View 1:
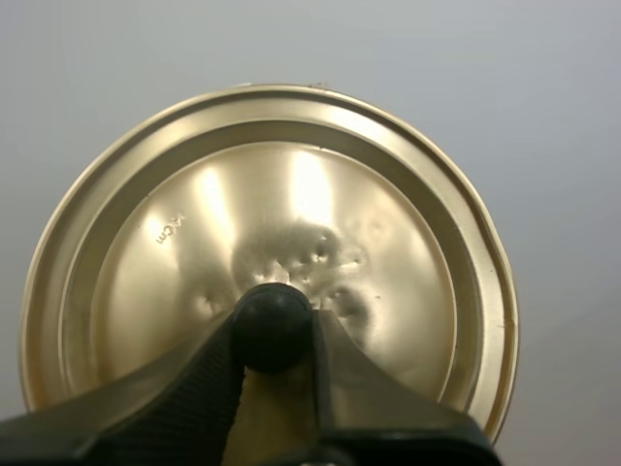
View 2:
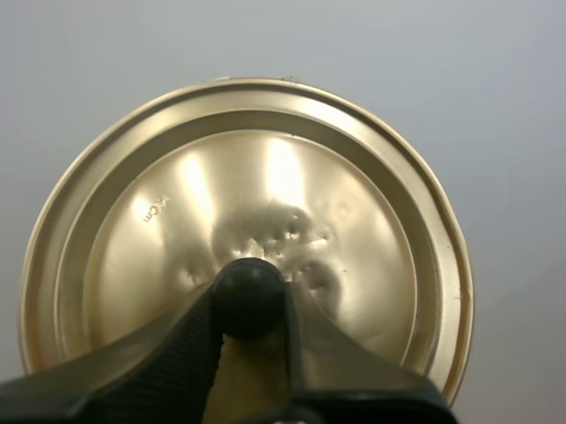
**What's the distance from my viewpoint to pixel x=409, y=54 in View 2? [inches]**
15.0 inches

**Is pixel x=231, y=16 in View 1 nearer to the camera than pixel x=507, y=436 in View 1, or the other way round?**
pixel x=231, y=16 in View 1

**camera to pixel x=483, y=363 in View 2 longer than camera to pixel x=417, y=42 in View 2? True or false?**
true

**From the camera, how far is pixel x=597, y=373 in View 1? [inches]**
18.5 inches

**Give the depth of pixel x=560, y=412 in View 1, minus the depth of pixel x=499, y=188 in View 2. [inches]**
3.3 inches

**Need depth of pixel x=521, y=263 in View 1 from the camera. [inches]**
16.4 inches

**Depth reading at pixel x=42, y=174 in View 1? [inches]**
14.9 inches

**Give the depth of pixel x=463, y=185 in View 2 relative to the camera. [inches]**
15.6 inches

